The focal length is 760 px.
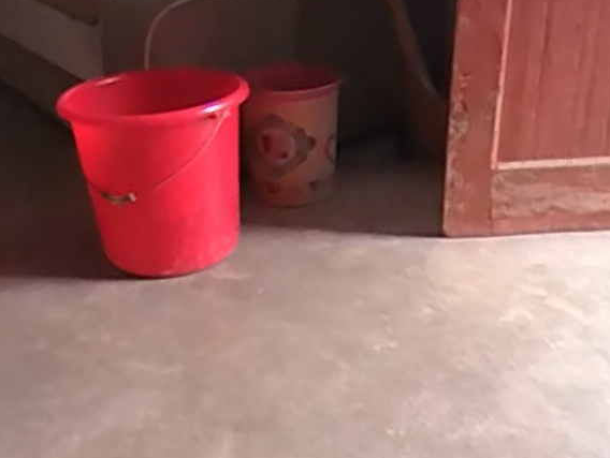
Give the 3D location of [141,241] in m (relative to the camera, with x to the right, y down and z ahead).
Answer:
(-0.318, 0.025, 1.474)

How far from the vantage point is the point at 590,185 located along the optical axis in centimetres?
162.0

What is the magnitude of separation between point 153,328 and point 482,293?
2.017 ft

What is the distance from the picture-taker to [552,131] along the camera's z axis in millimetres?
1565

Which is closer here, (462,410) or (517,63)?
(462,410)

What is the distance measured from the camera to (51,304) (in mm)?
1461

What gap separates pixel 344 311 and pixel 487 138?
0.473 m

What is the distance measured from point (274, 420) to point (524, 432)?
0.357 m

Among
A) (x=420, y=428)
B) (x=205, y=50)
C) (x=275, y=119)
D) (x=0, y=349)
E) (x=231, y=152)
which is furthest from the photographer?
(x=205, y=50)

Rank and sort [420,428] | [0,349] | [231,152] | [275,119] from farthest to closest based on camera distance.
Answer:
[275,119] > [231,152] > [0,349] > [420,428]

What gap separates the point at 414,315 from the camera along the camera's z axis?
136.5 cm

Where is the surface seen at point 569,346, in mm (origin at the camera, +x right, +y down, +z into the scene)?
(436, 195, 1264)

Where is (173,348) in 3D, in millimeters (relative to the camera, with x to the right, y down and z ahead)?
(-224, 203, 1295)

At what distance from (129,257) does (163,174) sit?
209 millimetres

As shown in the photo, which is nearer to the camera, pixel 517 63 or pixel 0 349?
pixel 0 349

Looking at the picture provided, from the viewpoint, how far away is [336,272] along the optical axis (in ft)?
5.054

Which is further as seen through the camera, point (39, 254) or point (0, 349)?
point (39, 254)

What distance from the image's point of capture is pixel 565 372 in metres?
1.205

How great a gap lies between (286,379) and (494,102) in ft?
2.317

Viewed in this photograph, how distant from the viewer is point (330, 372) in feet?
4.045

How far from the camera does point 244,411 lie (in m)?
1.145

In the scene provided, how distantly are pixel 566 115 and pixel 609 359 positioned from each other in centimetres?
54.8

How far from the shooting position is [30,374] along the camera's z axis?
49.13 inches
